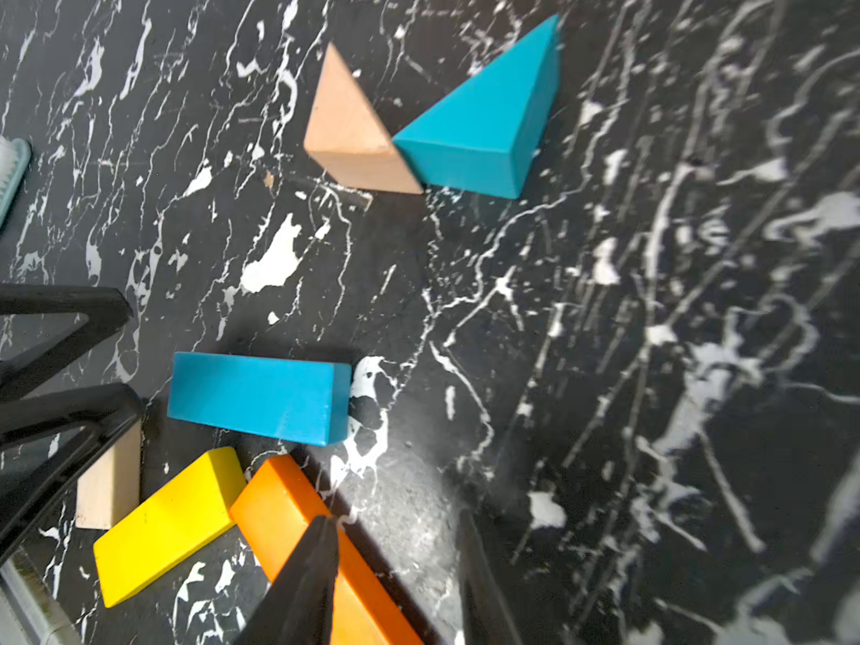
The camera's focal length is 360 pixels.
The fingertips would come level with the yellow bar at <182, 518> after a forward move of 4.3 cm.
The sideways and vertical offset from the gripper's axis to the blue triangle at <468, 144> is 2.0 cm right and 8.5 cm up.
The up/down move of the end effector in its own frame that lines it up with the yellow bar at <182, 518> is 5.3 cm down.
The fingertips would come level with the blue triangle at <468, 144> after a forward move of 5.9 cm.
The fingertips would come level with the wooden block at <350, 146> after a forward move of 7.8 cm.
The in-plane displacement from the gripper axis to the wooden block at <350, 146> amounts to 1.8 cm left and 8.4 cm up.
